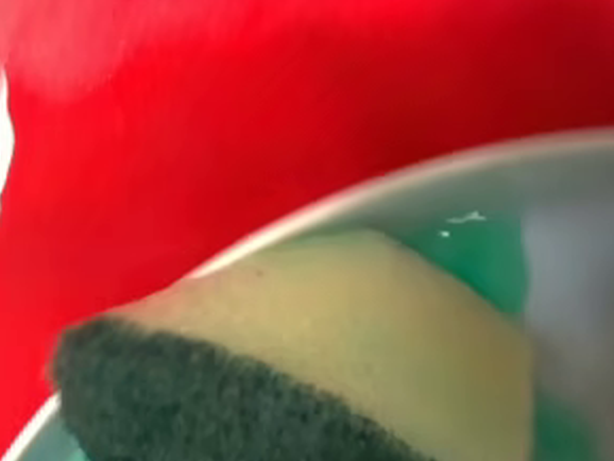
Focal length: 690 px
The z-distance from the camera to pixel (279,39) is 9.6 centimetres.
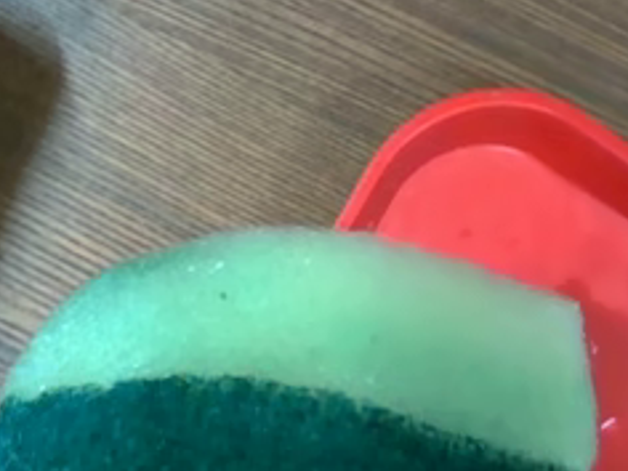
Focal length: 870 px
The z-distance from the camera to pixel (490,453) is 7.7 centimetres.
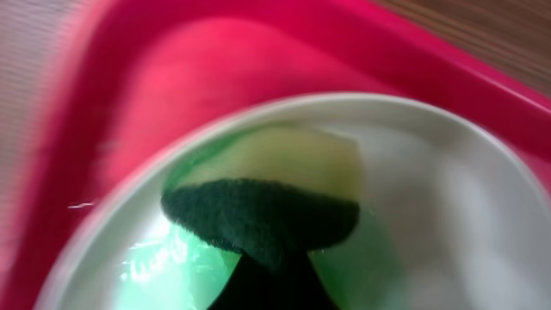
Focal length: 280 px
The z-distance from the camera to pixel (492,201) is 10.9 centimetres.
